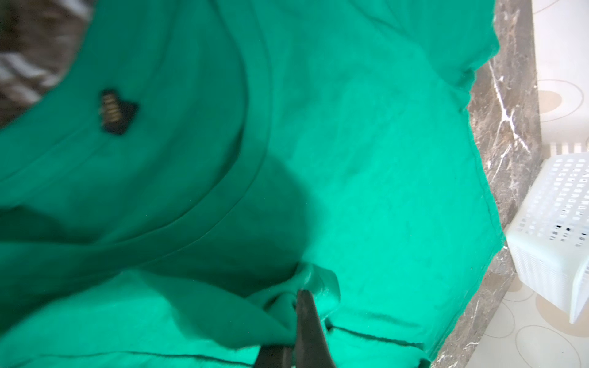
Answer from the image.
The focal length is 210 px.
What's the distance from my viewpoint to the spot at (494, 174) (m)?
0.330 meters
What's the depth to the spot at (419, 341) (m)?
0.347 meters
Checking: how far is the spot at (115, 180) from my camera right now (m)?
0.107 meters
